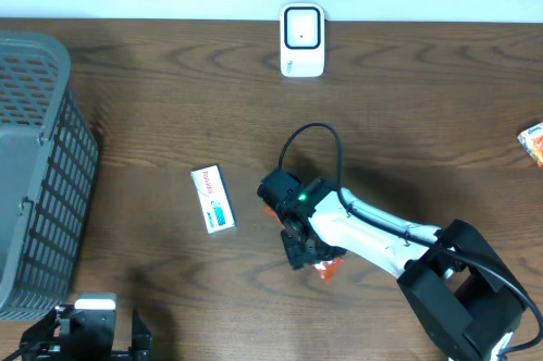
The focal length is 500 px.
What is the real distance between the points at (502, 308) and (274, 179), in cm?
36.0
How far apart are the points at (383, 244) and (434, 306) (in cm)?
9.0
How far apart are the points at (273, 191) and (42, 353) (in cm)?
35.5
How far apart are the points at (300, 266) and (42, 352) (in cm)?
41.7
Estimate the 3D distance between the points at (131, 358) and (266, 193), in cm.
30.1
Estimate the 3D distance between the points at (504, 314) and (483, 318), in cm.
2.2
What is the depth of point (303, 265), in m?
0.835
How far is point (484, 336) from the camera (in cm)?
47.7
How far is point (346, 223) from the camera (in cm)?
58.2
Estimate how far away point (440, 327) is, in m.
0.481
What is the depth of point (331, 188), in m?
0.643
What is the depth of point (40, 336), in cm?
55.5
